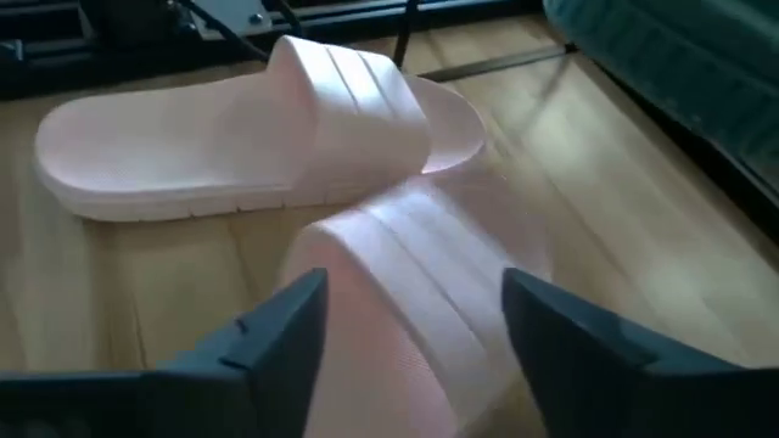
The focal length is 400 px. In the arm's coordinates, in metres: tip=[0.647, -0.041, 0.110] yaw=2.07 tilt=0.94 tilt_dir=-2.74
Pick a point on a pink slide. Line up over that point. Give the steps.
Pink slide: pixel (309, 133)
Spot straight below the gripper: (384, 371)
Gap right in the picture: about -0.047 m
Gap up in the picture: about 0.109 m
Picture right, in the arm's axes = (cos(yaw), sin(yaw)) = (cos(2.07), sin(2.07)) = (-0.479, 0.878)
Picture up, in the arm's axes = (-sin(yaw), cos(yaw)) = (-0.878, -0.479)
Move = gap right * picture right + gap up * picture up = -0.047 * (-0.479, 0.878) + 0.109 * (-0.878, -0.479) = (-0.073, -0.093) m
Target = tip + move = (0.647, -0.041) + (-0.073, -0.093) = (0.574, -0.134) m
Length of the move = sqrt((-0.073)^2 + (-0.093)^2) = 0.118 m
Lined up before the move (within 0.02 m)? 0.118 >= 0.02, so no
